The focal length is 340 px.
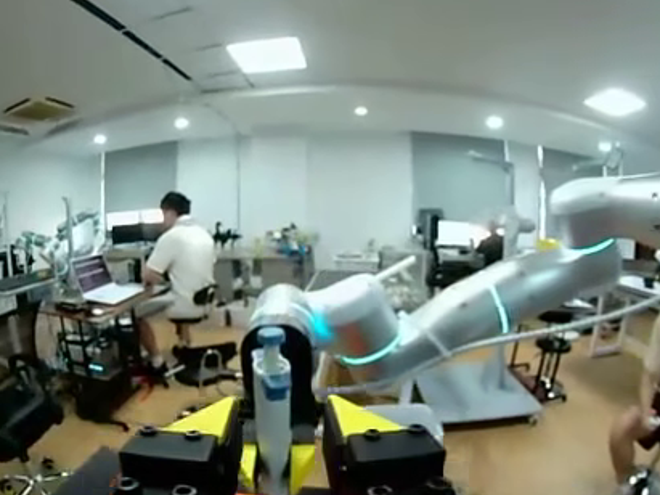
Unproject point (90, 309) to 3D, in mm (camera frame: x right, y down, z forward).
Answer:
(-1259, 316, 1465)

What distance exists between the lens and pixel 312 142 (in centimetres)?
501.0

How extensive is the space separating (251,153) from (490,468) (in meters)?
4.931

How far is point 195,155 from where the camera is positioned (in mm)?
5056

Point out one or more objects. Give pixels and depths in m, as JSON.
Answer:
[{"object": "pipette", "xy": [275, 386], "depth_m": 0.205}]

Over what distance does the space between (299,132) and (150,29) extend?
314.5cm

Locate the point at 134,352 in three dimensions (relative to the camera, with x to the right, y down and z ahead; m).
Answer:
(-1.486, 0.803, 2.213)

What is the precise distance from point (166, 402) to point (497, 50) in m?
3.753

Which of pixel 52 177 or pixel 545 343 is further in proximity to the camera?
pixel 52 177

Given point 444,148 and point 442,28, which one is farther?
point 444,148

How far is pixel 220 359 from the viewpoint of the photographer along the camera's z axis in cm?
158.0

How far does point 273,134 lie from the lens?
4.896 meters

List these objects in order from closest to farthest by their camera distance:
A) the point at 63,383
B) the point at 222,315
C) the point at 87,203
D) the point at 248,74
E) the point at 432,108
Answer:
1. the point at 63,383
2. the point at 248,74
3. the point at 222,315
4. the point at 432,108
5. the point at 87,203

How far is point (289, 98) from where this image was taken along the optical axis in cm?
359.1

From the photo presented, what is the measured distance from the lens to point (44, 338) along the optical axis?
232.9cm

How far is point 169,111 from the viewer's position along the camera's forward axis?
3520 millimetres

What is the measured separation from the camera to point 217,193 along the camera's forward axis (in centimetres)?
507.4

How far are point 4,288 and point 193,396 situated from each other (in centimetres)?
188.0
